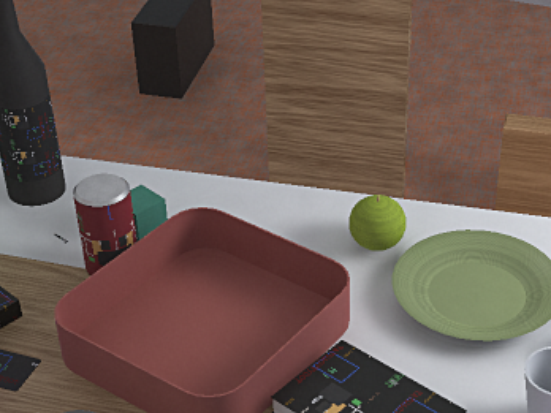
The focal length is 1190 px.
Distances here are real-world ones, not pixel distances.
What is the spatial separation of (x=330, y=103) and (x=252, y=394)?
141.4 cm

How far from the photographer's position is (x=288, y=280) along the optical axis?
1493 millimetres

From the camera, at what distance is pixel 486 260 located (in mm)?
1509

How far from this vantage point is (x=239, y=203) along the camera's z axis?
5.364 feet

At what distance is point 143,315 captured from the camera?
57.09 inches

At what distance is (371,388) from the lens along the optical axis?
51.31 inches

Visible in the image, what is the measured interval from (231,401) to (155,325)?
210mm

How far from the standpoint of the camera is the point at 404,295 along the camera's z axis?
4.729 feet

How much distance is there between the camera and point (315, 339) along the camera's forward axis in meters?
1.359

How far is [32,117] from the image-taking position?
5.144ft

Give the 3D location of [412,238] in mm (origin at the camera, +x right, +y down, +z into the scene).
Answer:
(179, 41, 1561)

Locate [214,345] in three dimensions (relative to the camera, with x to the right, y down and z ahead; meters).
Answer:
(-0.070, 0.162, 1.403)

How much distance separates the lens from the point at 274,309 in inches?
57.11

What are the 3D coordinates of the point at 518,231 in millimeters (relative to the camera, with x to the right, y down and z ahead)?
(322, 33, 1565)
